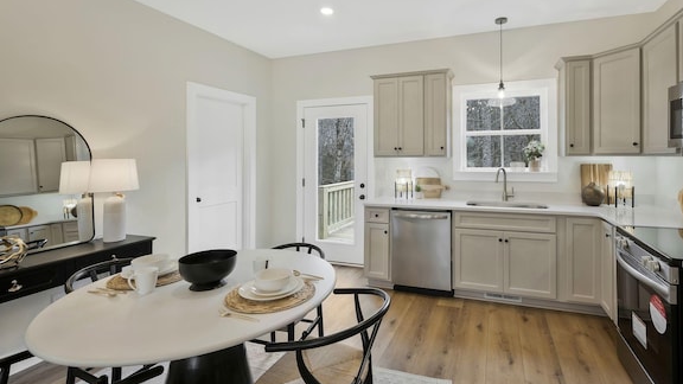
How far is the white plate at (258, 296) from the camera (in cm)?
140.2
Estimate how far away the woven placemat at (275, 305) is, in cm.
135.1
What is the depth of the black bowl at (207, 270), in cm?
148.6
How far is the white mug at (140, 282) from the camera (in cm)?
146.0
